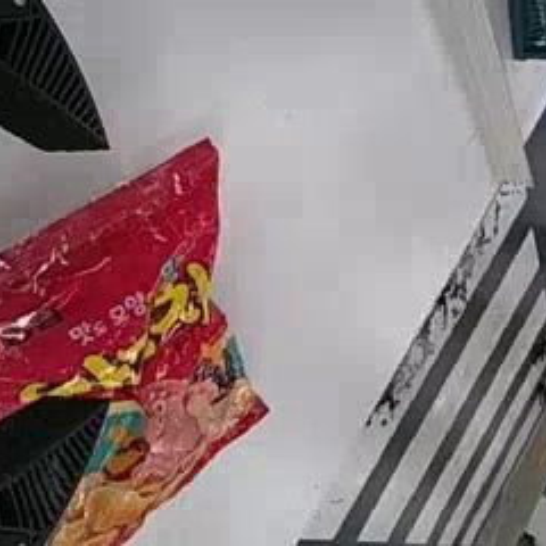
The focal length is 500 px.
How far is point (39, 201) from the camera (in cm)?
26.5
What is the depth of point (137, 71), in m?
0.278
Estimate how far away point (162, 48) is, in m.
0.284
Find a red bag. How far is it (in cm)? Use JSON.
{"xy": [60, 321], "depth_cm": 21.8}
